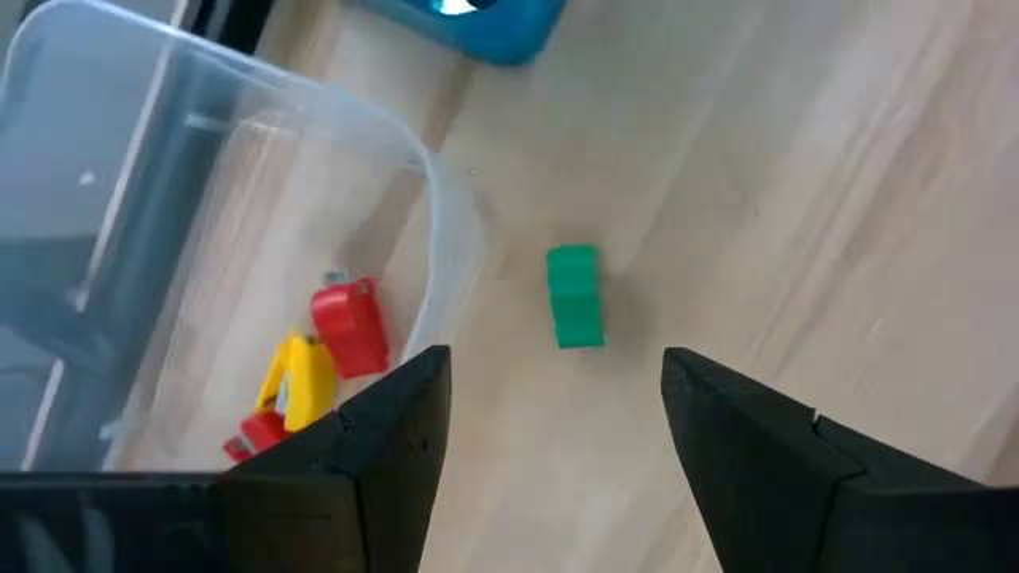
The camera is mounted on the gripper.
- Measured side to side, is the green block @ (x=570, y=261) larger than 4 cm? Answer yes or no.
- No
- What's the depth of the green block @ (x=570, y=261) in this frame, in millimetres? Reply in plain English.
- From the viewpoint of this photo, the green block @ (x=570, y=261) is 183 mm away.
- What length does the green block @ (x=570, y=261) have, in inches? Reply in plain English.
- A ruler laid along the green block @ (x=570, y=261) would read about 1.5 in.
